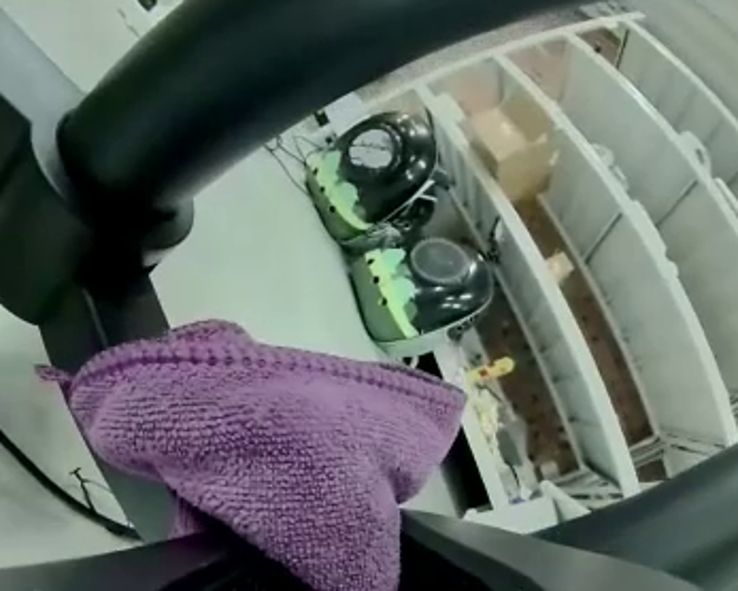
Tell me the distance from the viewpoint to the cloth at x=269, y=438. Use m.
0.063 m

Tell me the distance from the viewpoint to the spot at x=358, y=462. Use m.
0.069 m

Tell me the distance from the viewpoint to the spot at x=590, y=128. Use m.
1.553 m

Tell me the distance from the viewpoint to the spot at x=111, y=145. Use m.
0.074 m

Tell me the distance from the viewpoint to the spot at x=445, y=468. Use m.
1.054 m

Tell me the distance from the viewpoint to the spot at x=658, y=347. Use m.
1.048 m

